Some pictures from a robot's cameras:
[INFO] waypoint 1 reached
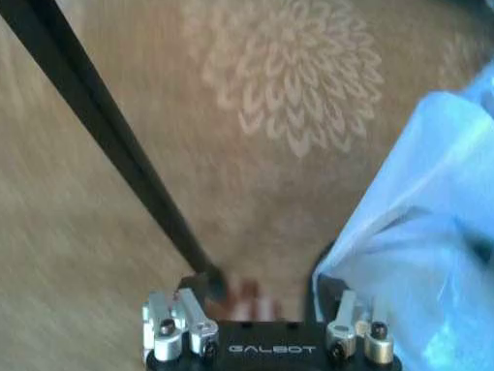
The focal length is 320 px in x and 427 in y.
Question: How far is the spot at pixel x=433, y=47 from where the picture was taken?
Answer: Estimated at 78.2 cm.

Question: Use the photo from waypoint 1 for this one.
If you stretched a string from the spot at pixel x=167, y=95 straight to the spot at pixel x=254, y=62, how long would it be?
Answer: Looks like 17.9 cm.

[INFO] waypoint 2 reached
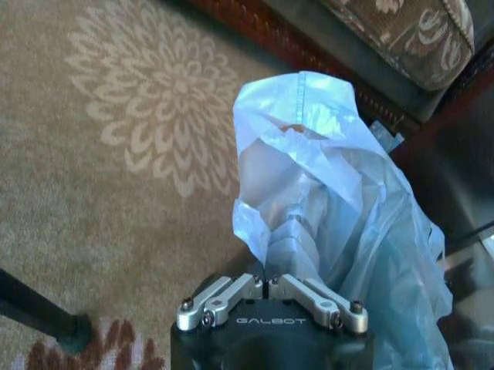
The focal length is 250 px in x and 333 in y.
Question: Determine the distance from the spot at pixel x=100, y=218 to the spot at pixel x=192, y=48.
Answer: Best guess: 44.3 cm.

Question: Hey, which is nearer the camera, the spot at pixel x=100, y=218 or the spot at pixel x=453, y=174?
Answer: The spot at pixel x=100, y=218 sits closer.

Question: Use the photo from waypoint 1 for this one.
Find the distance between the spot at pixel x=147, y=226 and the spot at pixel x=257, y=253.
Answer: Just about 15.8 cm.

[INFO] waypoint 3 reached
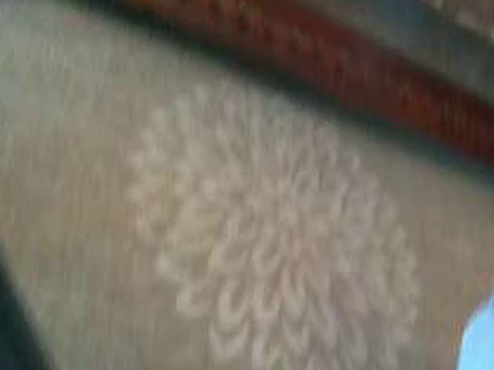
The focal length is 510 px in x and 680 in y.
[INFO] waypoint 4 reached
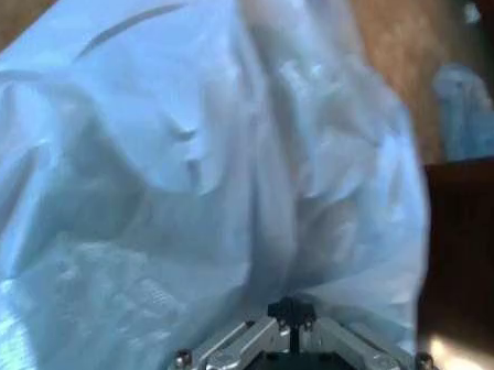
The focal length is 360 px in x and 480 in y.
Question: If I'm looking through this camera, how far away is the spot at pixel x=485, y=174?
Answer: The spot at pixel x=485, y=174 sits about 48.1 cm away.

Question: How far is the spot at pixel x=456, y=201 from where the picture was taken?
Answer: Approximately 49.7 cm.

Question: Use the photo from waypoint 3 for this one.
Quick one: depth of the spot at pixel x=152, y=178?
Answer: Estimated at 68.7 cm.

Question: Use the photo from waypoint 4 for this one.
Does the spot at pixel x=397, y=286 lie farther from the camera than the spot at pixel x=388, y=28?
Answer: No.

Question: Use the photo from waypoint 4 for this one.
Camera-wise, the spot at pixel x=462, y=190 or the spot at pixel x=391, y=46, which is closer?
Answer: The spot at pixel x=462, y=190, I think.

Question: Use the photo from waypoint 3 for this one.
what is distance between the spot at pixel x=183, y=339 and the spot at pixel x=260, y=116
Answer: Straight line: 36.8 cm.

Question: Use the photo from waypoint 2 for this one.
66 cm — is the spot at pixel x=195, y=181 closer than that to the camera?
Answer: Yes.

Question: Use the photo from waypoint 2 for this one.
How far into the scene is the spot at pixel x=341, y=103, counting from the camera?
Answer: 27.0 cm or so.

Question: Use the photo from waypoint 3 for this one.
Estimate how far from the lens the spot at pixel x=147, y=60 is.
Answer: I'd estimate 82.5 cm.

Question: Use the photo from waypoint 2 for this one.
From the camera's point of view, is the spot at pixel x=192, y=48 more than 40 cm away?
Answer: Yes.

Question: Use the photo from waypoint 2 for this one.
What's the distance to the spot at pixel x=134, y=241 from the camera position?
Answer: It's about 39.7 cm away.

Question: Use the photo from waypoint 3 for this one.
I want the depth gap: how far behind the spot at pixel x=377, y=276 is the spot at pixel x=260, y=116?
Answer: 11.8 cm farther.

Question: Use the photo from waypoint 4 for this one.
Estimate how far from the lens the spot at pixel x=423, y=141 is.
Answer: About 71.2 cm from the camera.

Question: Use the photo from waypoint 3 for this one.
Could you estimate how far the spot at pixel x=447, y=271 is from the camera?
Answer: Roughly 80.1 cm from the viewpoint.

